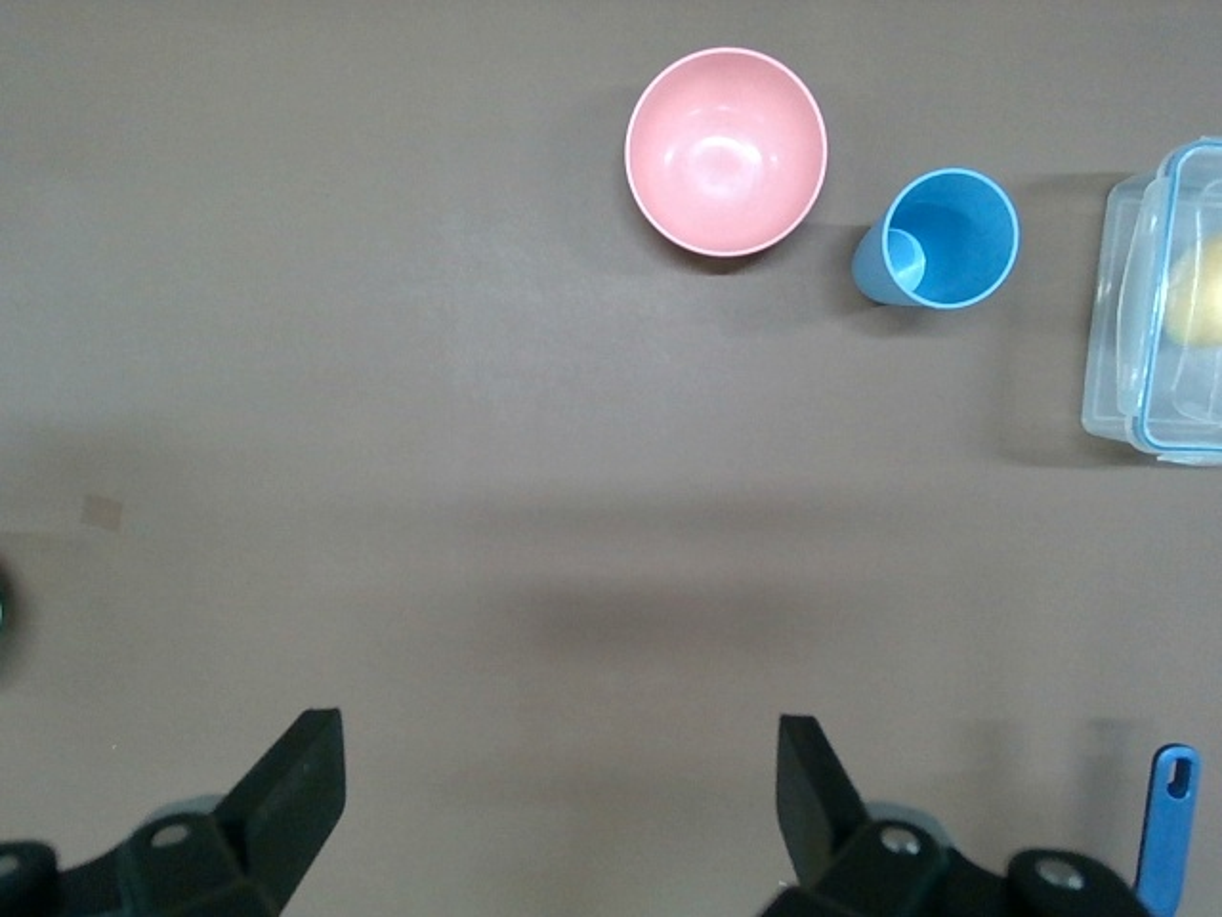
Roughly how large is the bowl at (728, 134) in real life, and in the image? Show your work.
True size: about 13.5 cm
Edge pixels: (725, 48), (725, 256)
Size in the image = 256 - 48 = 208 px
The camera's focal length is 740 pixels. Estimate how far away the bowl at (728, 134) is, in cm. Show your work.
Distance = focal length * true size / size in the image = 740 * 13.5 / 208 = 48.0 cm
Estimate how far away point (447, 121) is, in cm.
53.8
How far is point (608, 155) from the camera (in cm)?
53.9
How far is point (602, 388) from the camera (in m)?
0.557
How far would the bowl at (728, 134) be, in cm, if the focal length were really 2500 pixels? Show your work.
Distance = focal length * true size / size in the image = 2500 * 13.5 / 208 = 162.3 cm
